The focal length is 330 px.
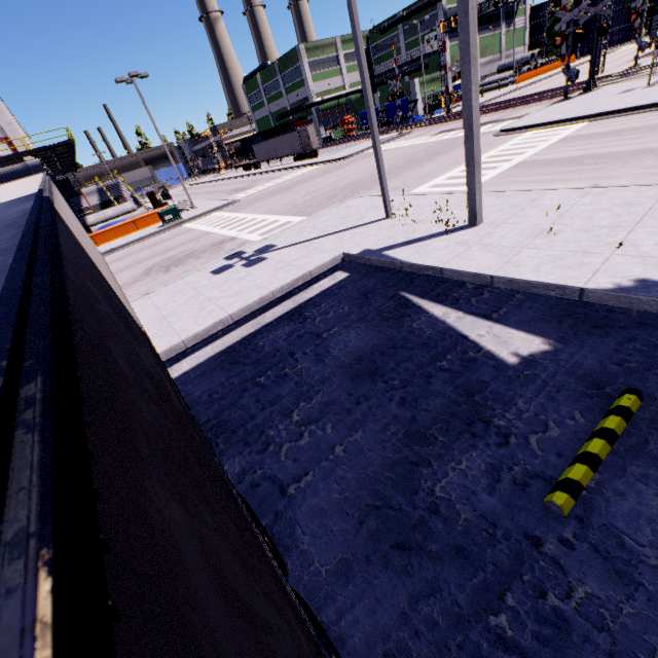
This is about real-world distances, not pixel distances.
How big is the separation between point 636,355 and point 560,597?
3.87m

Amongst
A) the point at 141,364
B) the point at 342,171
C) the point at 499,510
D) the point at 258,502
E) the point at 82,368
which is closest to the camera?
the point at 82,368

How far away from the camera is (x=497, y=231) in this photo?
311 inches

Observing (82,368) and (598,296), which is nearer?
(82,368)

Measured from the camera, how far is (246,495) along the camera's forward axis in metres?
4.72

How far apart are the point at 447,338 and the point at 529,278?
1.77 metres

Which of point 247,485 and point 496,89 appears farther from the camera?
point 496,89

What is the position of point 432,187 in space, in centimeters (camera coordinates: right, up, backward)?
(443, 607, -1412)

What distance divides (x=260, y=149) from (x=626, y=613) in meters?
58.5

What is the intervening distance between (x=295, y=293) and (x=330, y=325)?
85.4 inches

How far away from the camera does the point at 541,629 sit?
9.77ft

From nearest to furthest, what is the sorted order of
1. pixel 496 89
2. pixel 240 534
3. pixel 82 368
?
pixel 82 368 < pixel 240 534 < pixel 496 89

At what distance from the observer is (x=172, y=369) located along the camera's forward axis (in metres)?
7.73

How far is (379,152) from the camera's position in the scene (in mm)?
10195

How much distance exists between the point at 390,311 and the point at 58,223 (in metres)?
5.97

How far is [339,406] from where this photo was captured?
18.5 feet

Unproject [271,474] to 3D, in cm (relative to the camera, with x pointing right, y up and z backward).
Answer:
(-85, -216, -489)

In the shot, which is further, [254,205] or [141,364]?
[254,205]

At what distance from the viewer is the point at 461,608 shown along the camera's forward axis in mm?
3221

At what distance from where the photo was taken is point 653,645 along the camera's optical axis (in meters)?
2.76

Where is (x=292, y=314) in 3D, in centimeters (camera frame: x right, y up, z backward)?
(-94, 38, -849)

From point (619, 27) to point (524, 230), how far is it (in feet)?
320

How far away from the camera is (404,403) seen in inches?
211
